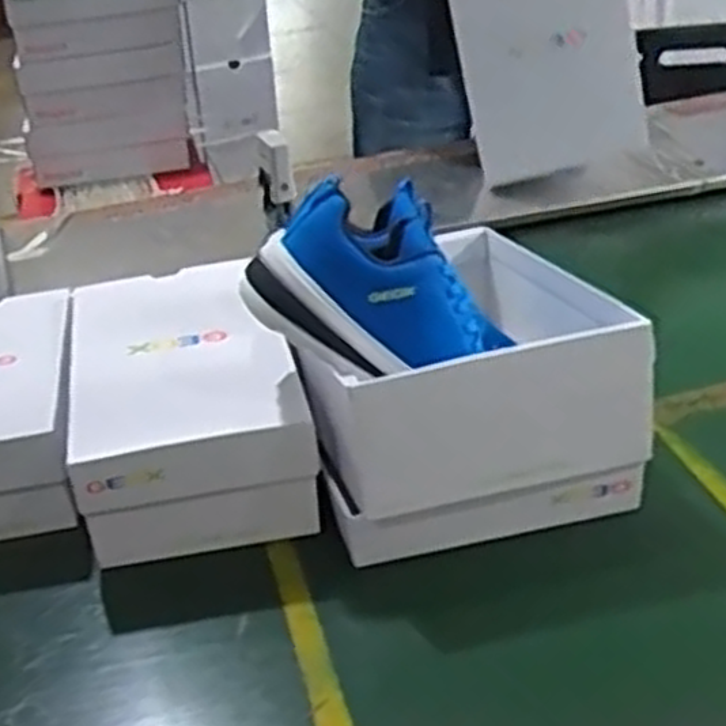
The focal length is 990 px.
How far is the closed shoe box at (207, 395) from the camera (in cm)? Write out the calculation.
Edges: (194, 266), (192, 554)
Actual size ~ 25.0 cm
Size in the image = sqrt((194 - 192)**2 + (554 - 266)**2) = 288 px
Distance = focal length * actual size / size in the image = 990 * 25.0 / 288 = 85.9 cm
